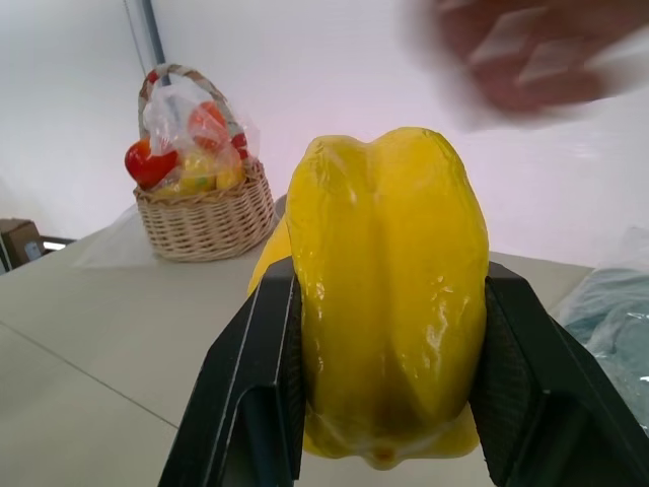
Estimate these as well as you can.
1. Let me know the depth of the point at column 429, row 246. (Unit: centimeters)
Around 6.8 cm.
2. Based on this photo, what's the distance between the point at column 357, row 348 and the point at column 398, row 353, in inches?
Around 0.3 in.
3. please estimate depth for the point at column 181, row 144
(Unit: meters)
Around 0.575 m.
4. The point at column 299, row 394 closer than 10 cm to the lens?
Yes.
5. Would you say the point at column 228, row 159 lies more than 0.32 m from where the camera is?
Yes.
